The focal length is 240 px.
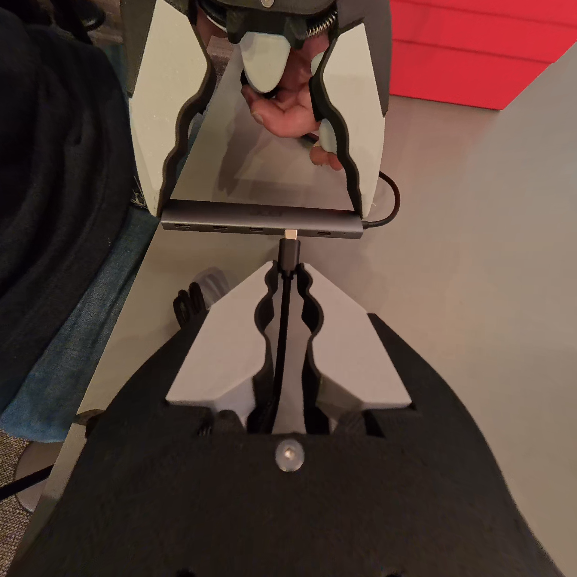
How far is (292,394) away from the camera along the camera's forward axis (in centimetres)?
18.2

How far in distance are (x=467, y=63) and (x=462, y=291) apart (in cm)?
22.8

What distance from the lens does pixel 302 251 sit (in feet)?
0.715

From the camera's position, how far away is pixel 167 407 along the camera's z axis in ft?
0.203

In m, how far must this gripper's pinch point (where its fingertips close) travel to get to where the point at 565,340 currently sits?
0.246

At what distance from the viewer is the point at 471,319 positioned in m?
0.206

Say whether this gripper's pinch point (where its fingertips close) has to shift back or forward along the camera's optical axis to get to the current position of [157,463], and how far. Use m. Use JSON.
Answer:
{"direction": "back", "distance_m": 0.104}

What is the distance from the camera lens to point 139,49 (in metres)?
0.108

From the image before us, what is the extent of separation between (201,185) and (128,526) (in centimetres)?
24.5

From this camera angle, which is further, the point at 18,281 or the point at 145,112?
the point at 18,281

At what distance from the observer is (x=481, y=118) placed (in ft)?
0.913

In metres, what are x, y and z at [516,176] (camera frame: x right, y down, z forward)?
(0.240, -0.118, 0.255)

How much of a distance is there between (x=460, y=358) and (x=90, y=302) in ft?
1.084

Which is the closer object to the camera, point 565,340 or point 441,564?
point 441,564

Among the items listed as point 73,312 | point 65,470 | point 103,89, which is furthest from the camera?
point 103,89

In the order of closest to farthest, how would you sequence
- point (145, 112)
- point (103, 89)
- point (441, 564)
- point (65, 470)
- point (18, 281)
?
point (441, 564), point (145, 112), point (65, 470), point (18, 281), point (103, 89)

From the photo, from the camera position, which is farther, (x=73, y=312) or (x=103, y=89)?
(x=103, y=89)

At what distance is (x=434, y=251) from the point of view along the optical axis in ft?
0.735

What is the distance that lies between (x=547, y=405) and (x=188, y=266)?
0.308m

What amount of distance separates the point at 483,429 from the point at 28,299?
0.377m

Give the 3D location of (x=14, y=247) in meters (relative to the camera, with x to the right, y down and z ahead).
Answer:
(-0.209, -0.031, 0.185)

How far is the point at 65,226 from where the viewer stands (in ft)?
0.690

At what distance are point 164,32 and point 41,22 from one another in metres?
0.668

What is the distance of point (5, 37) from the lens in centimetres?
19.5

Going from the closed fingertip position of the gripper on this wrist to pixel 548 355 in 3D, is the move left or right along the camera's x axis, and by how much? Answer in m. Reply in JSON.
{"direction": "right", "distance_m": 0.214}

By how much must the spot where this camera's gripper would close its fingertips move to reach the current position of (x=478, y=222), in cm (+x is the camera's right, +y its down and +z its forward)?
(18.5, -4.9, 8.3)

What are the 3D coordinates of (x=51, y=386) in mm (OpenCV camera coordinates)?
(-213, 88, 217)
